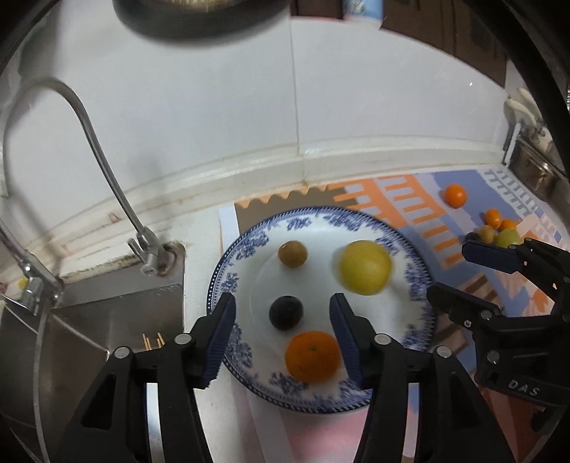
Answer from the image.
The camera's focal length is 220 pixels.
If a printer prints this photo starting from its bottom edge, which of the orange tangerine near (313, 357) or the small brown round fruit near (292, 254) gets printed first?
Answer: The orange tangerine
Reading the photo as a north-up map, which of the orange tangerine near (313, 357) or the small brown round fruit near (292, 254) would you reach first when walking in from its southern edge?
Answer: The orange tangerine
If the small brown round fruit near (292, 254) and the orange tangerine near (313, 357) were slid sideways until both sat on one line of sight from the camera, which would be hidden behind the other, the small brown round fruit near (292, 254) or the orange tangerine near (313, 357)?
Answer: The small brown round fruit
